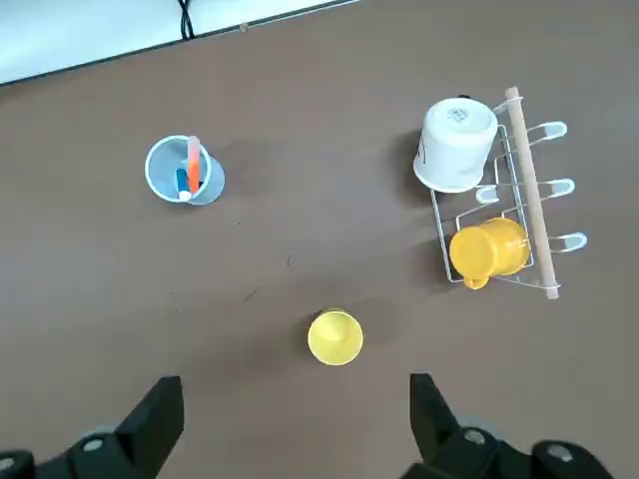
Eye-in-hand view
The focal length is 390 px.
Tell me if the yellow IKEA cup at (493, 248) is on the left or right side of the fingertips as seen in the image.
Right.
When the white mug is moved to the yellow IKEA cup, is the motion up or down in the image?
Down.
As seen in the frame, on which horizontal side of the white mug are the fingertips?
Left.
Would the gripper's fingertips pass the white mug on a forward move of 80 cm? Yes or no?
Yes.
